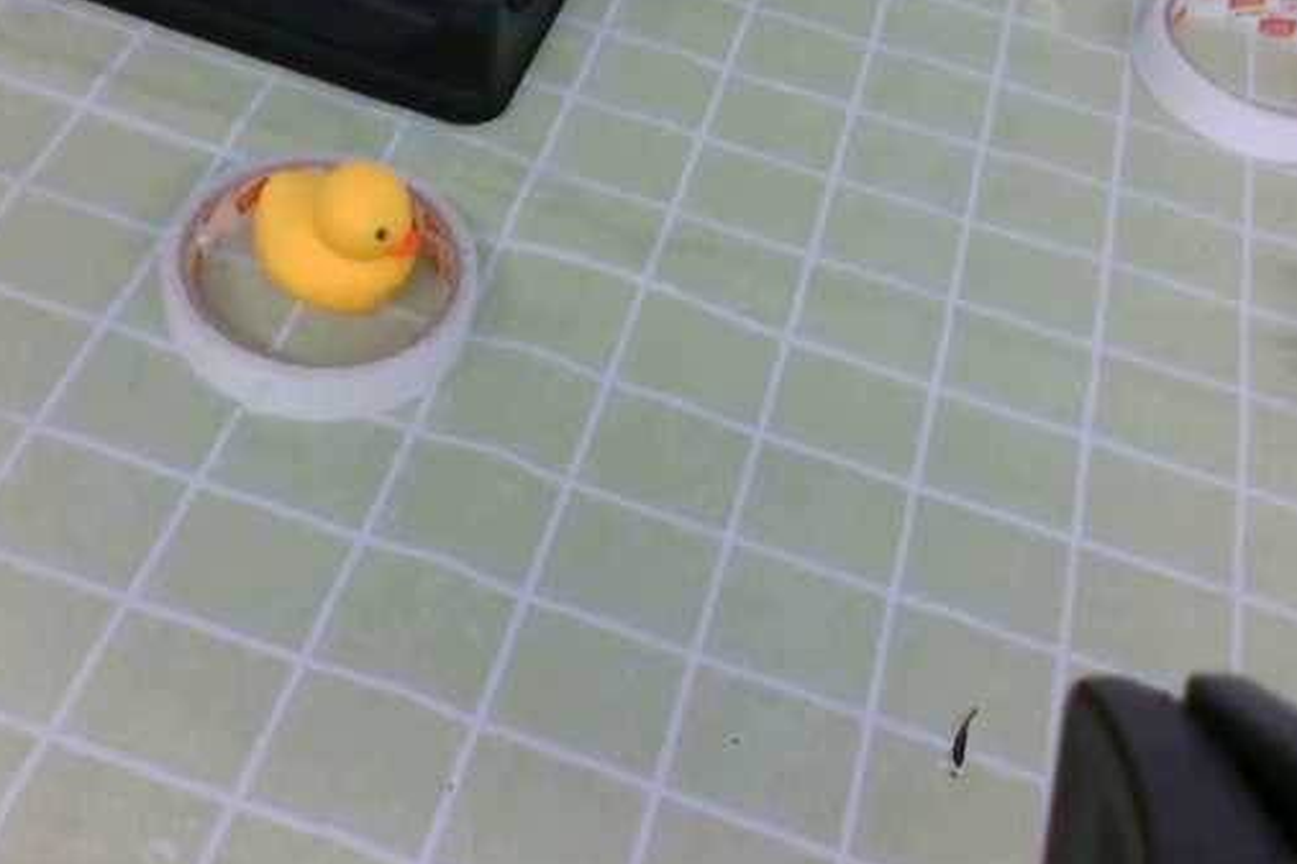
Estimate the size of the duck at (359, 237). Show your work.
Physical size ≈ 4.9 cm
Opposite edges: (255, 237), (419, 237)
Apparent size = 419 − 255 = 164 px
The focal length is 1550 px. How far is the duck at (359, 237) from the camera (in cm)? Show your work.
Distance from the camera = focal length × physical size ÷ apparent size = 1550 × 4.9 ÷ 164 = 46.3 cm
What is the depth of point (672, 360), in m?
0.47
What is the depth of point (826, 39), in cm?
58.4
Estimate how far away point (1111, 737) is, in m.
0.10
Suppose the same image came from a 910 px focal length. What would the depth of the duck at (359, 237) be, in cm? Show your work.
Distance from the camera = focal length × physical size ÷ apparent size = 910 × 4.9 ÷ 164 = 27.2 cm
